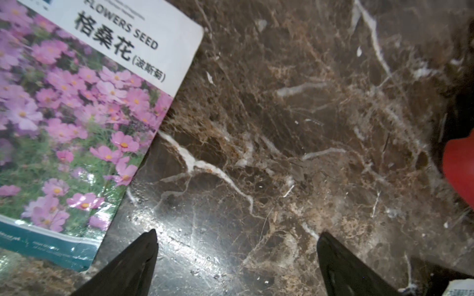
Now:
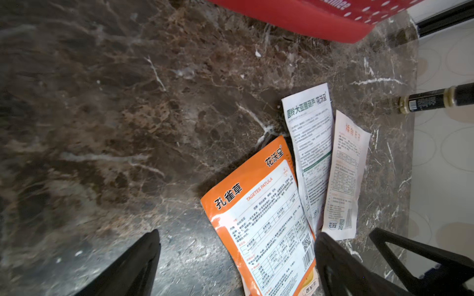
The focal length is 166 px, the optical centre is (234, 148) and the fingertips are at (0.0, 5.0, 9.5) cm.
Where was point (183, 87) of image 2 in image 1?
[383, 221]
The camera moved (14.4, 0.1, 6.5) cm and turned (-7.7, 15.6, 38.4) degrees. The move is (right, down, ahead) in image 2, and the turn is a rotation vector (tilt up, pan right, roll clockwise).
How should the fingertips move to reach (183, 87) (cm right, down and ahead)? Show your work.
In image 1: (383, 221)
Lens distortion: small
Without the rotation = (383, 221) rotated by (7.7, -15.6, -38.4) degrees = (321, 113)
Parallax in x = 321 − 183 = 138 px
Pixels from centre = 321 − 234 = 87 px
Depth = (focal length × move right − pixels from centre × move ahead) ÷ parallax = (166 × 14.4 − 87 × 6.5) ÷ 138 = (2390.4 − 565.5) ÷ 138 = 1824.9 ÷ 138 = 13.2 cm
Right of the camera ≈ -4.1 cm
Down from the camera ≈ -4.5 cm
Offset = (right, down, depth) − fingertips = (-4.1, -4.5, 13.2) − (0.0, 5.0, 9.5) = (-4.1, -9.5, 3.7) cm
Would closing now pinch that exact spot? no
